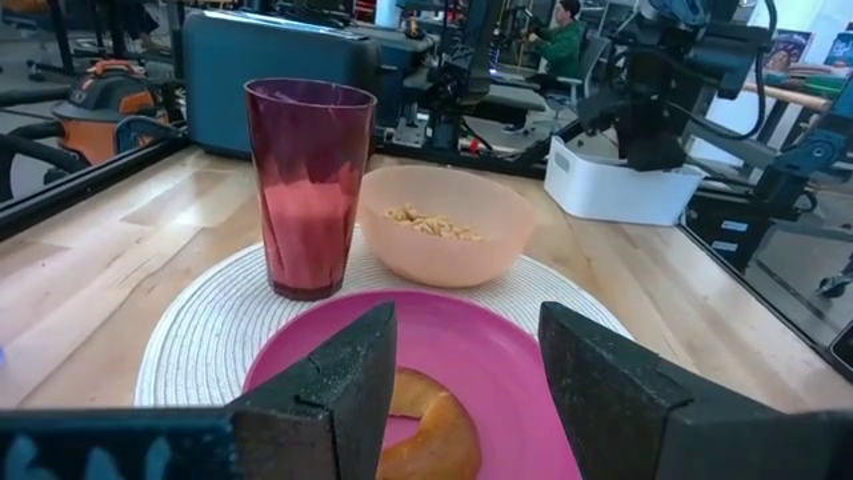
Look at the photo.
> What's the lateral misalignment of the bread at (436, 455) relative to the jaws?
7 mm to the left.
> From the end effector's own viewpoint, up or down to point at the bread at (436, 455)?
Down.
> What's the forward offset of the bread at (436, 455) from the fingertips along the tool axis?
78 mm.
